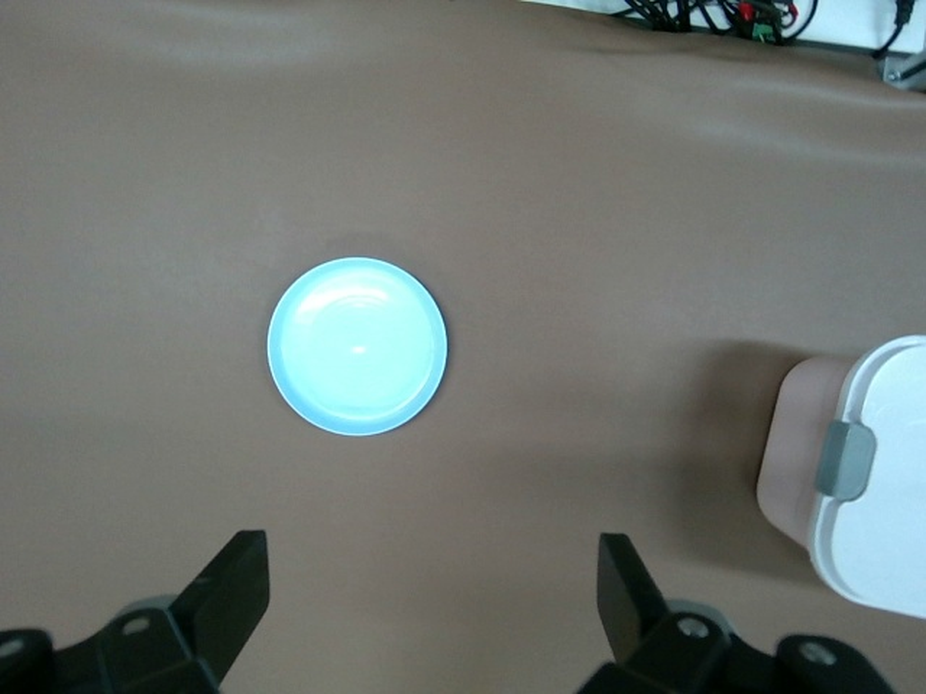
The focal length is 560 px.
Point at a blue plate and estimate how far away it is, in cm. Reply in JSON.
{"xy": [359, 346], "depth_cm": 59.2}
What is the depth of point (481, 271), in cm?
60.4
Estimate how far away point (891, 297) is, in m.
0.63
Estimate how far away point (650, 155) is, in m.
0.61
